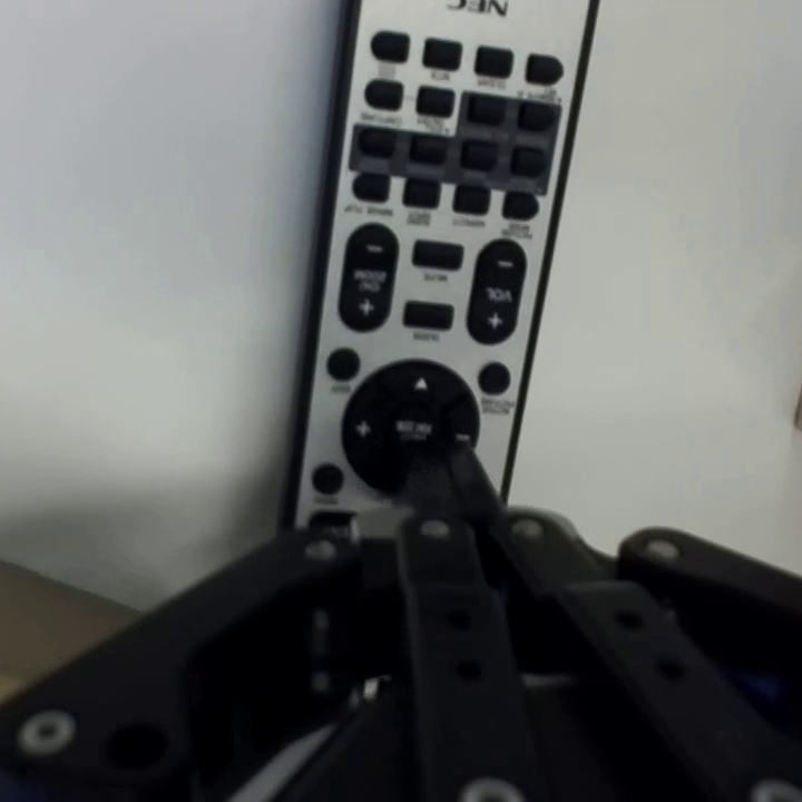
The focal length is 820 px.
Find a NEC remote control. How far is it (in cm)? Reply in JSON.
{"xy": [461, 68], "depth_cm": 16.2}
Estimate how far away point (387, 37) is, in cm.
15.9
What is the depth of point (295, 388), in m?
0.186
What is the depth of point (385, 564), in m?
0.126
